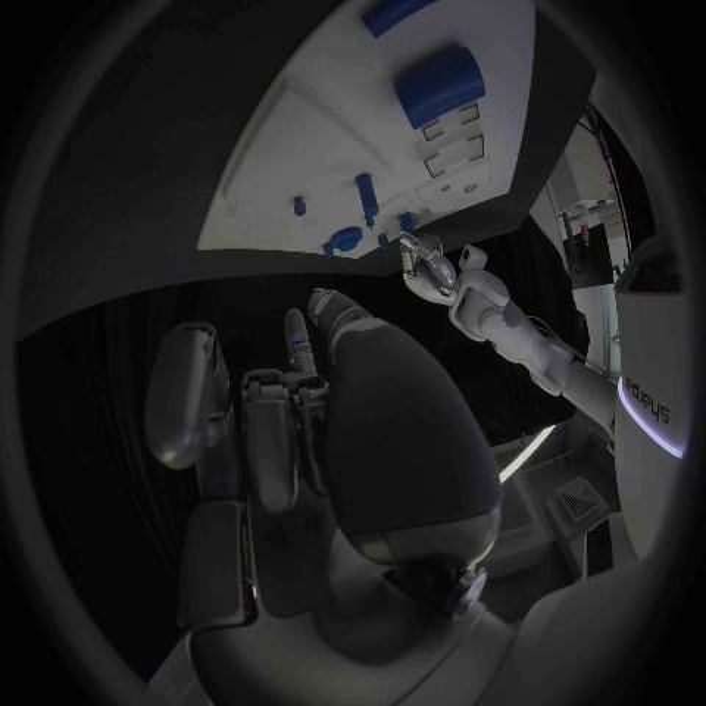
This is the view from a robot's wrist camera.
Please tell me the depth of the spot at pixel x=199, y=231 as seen from the camera. Answer in a sentence.
Answer:
The spot at pixel x=199, y=231 appears at a camera distance of 19 cm.
am i right that the spot at pixel x=281, y=190 is further from camera than the spot at pixel x=503, y=377
Write 1 for yes and 0 for no.
Answer:
0
i need the depth for the spot at pixel x=489, y=390
Answer in a sentence.
Answer:
The spot at pixel x=489, y=390 has a depth from the camera of 97 cm.
